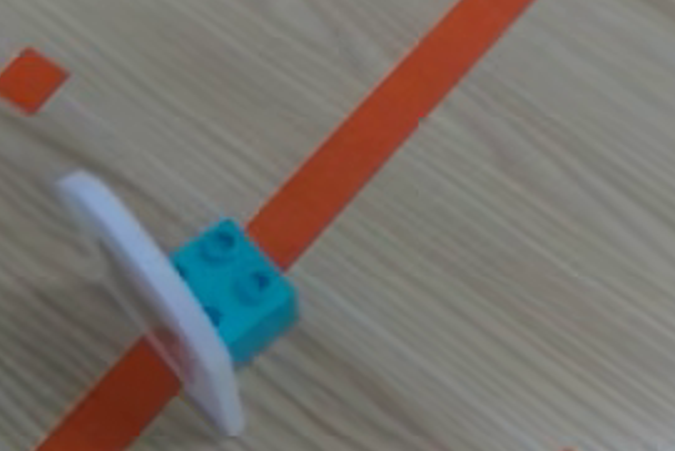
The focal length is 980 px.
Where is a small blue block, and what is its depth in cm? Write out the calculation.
Position in the image: (235, 295)
Opposite edges: (204, 230), (274, 340)
Apparent size = √((274 - 204)² + (340 - 230)²) = 130 px
Actual size ≈ 3.6 cm
Depth = focal length · actual size / apparent size = 980 · 3.6 / 130 = 27.1 cm
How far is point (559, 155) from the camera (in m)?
0.313
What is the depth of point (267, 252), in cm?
29.6
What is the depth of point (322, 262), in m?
0.296
